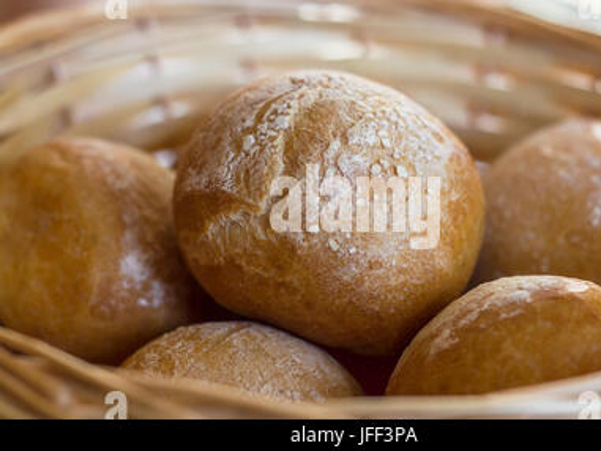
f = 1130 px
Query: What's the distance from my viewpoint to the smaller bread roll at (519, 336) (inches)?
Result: The camera is separated from the smaller bread roll at (519, 336) by 11.7 in.
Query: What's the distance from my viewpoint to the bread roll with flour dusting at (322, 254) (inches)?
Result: The camera is separated from the bread roll with flour dusting at (322, 254) by 12.6 in.
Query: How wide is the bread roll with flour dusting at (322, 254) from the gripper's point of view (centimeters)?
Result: A gripper closing on the bread roll with flour dusting at (322, 254) needs an opening of about 9.0 cm.
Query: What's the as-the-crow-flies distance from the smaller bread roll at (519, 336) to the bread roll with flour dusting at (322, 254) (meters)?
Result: A straight line from the smaller bread roll at (519, 336) to the bread roll with flour dusting at (322, 254) would be 0.061 m long.
